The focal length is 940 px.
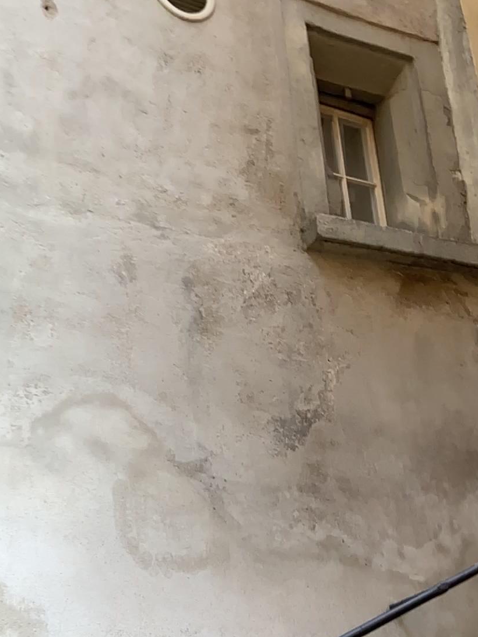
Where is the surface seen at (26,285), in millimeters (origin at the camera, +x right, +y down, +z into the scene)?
(-614, -95, 2711)

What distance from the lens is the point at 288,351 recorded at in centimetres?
310

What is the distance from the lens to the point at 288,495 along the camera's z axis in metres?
2.81

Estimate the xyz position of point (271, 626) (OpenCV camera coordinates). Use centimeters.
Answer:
(9, 85, 254)

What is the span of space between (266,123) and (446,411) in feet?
4.01

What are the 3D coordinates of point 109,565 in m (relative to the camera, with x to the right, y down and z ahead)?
(-0.34, 0.65, 2.42)

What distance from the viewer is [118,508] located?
2.52 meters

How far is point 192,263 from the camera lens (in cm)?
306

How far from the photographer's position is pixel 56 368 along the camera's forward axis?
264 cm

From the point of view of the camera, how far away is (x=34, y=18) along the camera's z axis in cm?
308

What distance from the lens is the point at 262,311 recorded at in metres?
3.12

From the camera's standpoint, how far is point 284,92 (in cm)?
354

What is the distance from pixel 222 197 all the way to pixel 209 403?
2.53 ft

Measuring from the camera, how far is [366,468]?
3000 mm
